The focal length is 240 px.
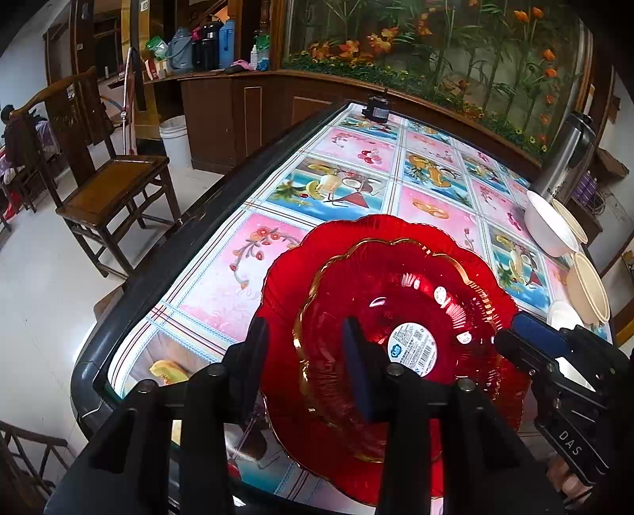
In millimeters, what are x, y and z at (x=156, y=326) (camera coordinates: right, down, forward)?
(-112, 50, 156)

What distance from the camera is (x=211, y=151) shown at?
146.6 cm

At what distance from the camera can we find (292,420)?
101 millimetres

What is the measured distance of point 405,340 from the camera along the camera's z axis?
166 mm

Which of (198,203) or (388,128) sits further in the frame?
(388,128)

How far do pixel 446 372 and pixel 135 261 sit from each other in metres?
1.349

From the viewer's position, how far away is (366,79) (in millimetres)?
1021

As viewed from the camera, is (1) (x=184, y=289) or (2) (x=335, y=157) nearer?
(1) (x=184, y=289)

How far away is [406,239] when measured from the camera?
0.589 feet

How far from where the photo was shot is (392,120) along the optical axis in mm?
537

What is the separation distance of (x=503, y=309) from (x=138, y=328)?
289 mm

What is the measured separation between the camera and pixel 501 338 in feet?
0.382

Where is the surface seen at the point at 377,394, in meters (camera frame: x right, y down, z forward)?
(0.024, 0.045, 0.070)

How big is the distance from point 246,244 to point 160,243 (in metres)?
0.090

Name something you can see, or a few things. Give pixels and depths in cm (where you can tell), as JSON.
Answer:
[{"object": "steel flask", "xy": [567, 166]}, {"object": "round white sticker", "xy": [412, 348], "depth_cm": 16.3}, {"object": "larger red plate", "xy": [285, 277], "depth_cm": 15.0}, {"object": "gold-edged red plate", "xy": [396, 317], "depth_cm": 17.5}]

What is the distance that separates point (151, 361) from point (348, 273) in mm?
156

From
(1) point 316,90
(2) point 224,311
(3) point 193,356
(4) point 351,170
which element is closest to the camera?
(3) point 193,356

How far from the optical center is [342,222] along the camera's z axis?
18.3cm
